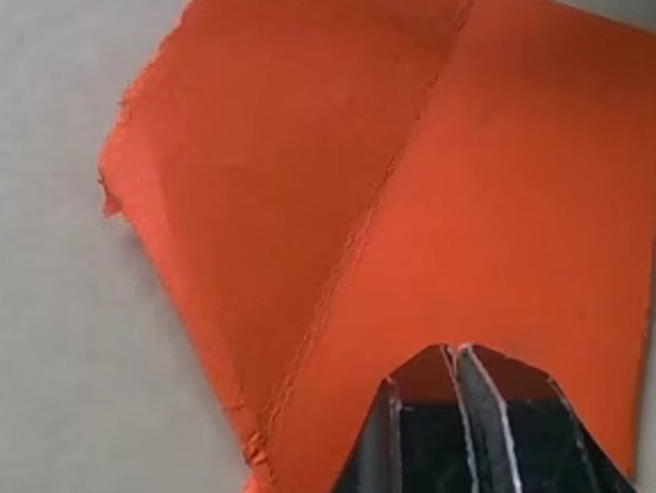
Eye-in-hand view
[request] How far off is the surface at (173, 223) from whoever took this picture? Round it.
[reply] about 11 cm
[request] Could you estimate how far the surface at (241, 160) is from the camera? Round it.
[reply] about 12 cm
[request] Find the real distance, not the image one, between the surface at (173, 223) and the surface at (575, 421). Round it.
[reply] about 6 cm
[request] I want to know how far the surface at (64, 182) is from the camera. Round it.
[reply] about 12 cm
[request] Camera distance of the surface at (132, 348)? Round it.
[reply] about 11 cm
